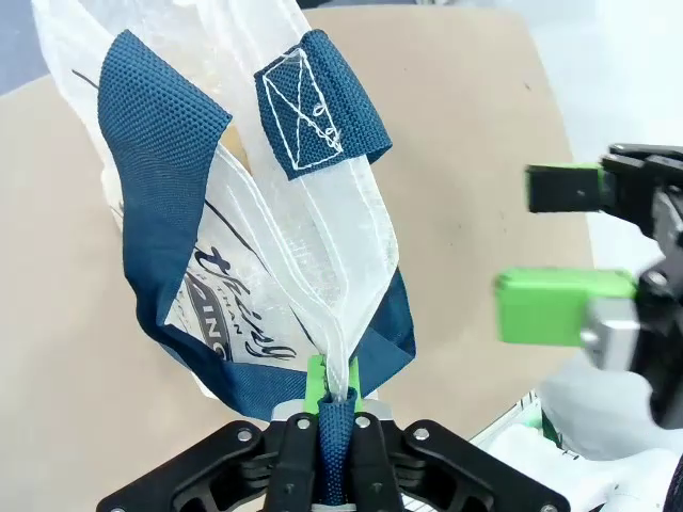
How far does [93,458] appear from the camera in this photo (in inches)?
12.42

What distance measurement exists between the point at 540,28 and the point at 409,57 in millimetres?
362

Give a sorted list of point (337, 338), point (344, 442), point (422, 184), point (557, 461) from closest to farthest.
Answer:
point (344, 442) < point (337, 338) < point (422, 184) < point (557, 461)

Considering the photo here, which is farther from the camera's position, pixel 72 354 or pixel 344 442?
pixel 72 354

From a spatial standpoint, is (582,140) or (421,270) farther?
(582,140)

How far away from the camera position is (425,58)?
0.43 m

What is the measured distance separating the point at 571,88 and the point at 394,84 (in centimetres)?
41.4

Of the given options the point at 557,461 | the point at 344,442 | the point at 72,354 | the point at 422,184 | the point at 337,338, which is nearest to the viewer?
the point at 344,442

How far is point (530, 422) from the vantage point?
2.357 feet

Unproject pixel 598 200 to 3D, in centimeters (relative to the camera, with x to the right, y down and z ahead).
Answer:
(11.8, -2.8, 14.9)

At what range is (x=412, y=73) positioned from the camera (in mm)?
424

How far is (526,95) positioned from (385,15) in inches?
9.75

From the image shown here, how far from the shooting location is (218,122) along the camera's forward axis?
95mm

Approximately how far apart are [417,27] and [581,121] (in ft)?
1.26

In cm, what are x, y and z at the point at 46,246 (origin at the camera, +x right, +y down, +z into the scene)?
(-28.4, -1.4, 29.7)

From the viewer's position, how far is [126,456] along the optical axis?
12.98 inches

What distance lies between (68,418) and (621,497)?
79.4 cm

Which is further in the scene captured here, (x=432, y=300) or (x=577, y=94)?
(x=577, y=94)

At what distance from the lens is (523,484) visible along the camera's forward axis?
0.07 metres

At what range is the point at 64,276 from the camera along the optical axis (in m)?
0.30

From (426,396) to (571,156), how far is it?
44.5cm

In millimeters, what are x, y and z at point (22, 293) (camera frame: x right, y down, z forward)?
(-313, 32, 288)

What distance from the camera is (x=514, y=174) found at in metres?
0.49
